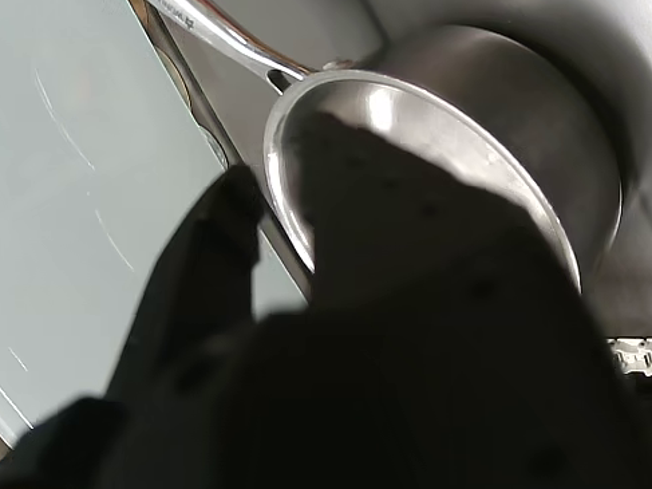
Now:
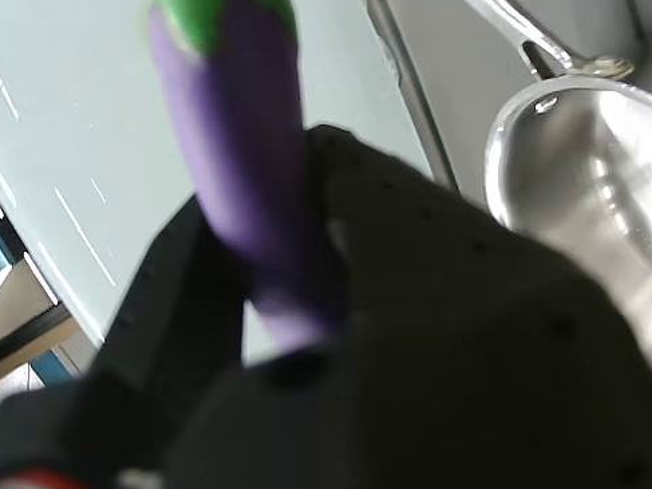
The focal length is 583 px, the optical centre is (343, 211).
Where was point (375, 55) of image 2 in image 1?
[202, 146]
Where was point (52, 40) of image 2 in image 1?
out of view
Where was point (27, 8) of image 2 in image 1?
out of view
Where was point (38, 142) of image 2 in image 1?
out of view
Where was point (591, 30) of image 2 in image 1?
[352, 58]
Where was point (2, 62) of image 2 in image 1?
out of view
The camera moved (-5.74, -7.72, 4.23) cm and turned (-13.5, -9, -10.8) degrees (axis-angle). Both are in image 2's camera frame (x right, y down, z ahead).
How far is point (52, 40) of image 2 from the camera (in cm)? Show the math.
Match in image 1: out of view, so can't triangulate
Depth ≈ 43.9 cm
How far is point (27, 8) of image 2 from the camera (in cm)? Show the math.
Match in image 1: out of view, so can't triangulate
Depth ≈ 42.4 cm
